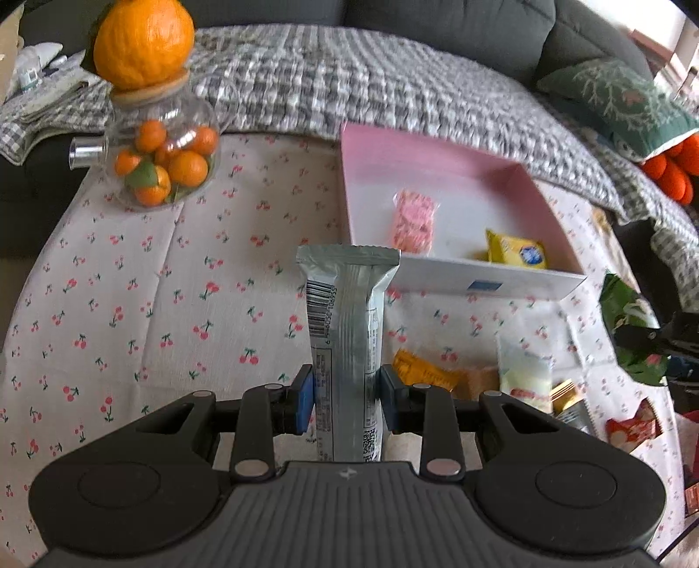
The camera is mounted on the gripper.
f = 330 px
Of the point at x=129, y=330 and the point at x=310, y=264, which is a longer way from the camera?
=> point at x=129, y=330
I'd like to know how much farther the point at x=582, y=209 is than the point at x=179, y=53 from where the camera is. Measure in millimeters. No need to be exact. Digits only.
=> 231
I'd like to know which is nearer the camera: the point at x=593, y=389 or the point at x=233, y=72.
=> point at x=593, y=389
